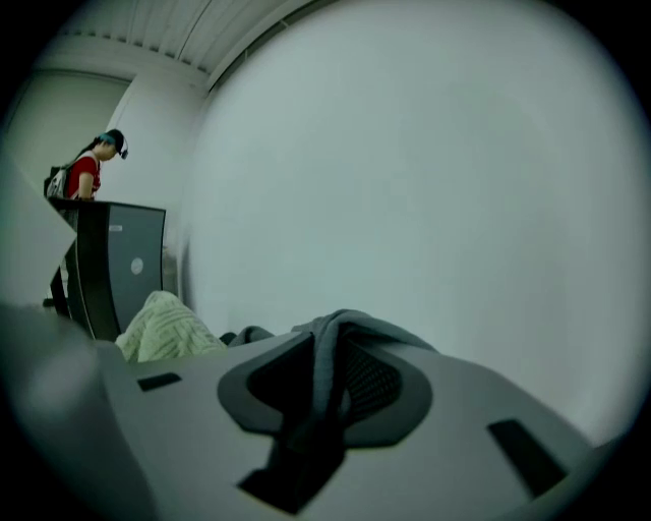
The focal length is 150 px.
Q1. Let me know the depth of point (190,324). Use cm. Roughly is fine.
A1. 26 centimeters

